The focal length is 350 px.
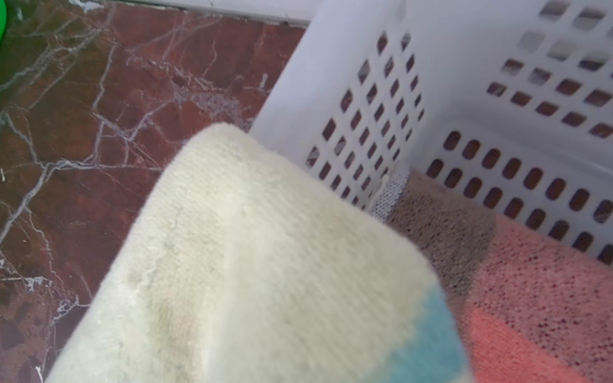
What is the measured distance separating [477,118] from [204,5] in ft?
0.622

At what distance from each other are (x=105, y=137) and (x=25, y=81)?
0.351 ft

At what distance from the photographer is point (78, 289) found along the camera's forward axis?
0.229m

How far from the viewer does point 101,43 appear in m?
0.258

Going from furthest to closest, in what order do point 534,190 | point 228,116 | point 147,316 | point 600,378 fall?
1. point 228,116
2. point 534,190
3. point 600,378
4. point 147,316

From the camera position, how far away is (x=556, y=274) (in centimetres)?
17.9

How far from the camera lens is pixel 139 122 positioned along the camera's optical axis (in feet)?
0.794

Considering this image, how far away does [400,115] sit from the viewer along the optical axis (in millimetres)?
165

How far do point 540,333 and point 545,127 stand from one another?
86 millimetres

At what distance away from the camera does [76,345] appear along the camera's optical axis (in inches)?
3.82

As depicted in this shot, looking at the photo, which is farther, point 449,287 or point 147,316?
point 449,287

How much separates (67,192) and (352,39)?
0.242 meters

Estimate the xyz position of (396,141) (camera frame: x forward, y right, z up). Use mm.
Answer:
(175, 39, 21)

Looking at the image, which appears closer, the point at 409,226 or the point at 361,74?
the point at 361,74

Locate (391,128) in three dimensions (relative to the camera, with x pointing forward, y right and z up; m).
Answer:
(0.165, 0.034, 0.025)

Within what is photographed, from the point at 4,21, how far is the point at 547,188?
41.6cm

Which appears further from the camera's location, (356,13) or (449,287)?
(449,287)

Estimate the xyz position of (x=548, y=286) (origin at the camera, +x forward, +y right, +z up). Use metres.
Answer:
(0.179, 0.103, -0.040)

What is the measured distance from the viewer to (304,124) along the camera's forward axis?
0.117 metres

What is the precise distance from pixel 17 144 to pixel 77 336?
0.819 ft

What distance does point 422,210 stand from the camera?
19.7 cm

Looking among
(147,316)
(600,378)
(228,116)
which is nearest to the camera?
(147,316)

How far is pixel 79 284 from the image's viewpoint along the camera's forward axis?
0.229 m
